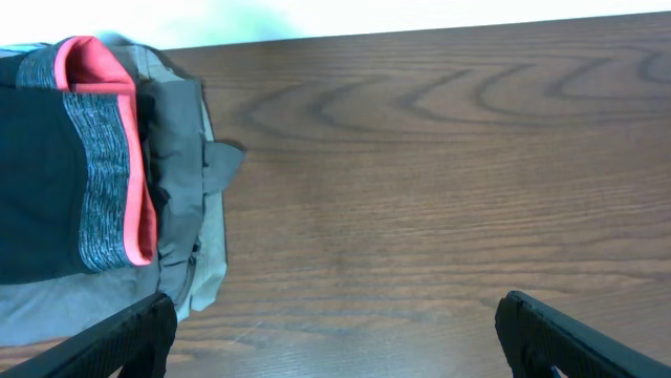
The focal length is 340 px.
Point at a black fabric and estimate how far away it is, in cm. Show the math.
Position in the image: (43, 158)
Endpoints: (45, 90), (45, 278)
Size in the image = 278 - 90 = 188 px
True size ~ 15.0 cm
Distance = focal length * true size / size in the image = 340 * 15.0 / 188 = 27.1 cm
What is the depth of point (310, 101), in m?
0.409
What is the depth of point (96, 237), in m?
0.265
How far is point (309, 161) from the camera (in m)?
0.391
